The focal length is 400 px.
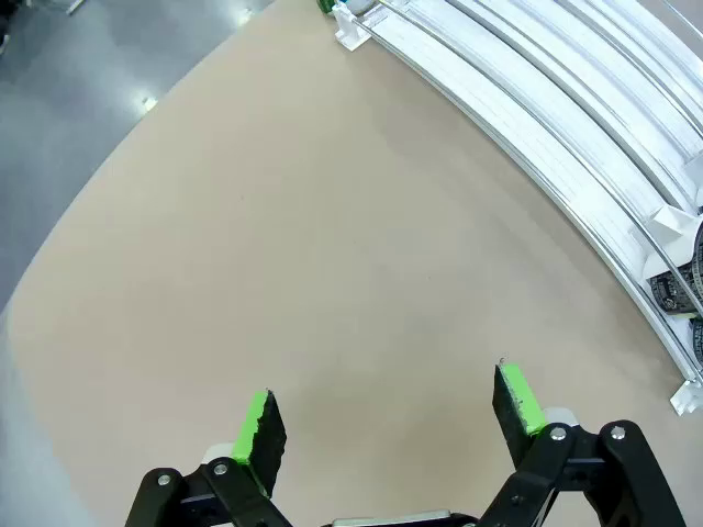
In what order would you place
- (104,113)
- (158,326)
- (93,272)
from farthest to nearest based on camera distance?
1. (104,113)
2. (93,272)
3. (158,326)

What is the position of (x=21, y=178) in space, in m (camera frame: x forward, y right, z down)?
(1.659, -1.870, -0.513)

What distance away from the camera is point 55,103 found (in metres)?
1.67

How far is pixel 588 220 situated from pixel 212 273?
0.26 meters

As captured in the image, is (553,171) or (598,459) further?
(553,171)

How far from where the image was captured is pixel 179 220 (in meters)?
0.29

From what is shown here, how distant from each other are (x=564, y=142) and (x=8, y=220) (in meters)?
2.54

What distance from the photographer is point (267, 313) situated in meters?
0.26

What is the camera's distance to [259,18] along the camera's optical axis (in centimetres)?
29.8

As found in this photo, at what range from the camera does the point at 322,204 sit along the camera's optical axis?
0.867 ft

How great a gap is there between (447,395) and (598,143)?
195 mm

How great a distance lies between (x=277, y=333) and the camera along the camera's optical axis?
10.28 inches

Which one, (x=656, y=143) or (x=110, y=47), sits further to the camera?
(x=110, y=47)

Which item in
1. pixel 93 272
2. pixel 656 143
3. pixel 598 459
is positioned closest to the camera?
pixel 598 459

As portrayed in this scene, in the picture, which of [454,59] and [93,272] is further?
[93,272]

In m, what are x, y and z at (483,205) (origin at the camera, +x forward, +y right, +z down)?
(0.242, 0.085, -0.040)

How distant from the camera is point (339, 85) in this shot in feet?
0.90

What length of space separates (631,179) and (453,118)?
0.13 metres

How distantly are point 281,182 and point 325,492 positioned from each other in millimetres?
217

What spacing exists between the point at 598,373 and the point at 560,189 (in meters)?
0.12

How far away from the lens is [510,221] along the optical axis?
237 mm

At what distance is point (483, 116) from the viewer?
0.793ft

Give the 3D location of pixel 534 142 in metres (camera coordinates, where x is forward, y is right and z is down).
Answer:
(0.232, 0.119, -0.082)
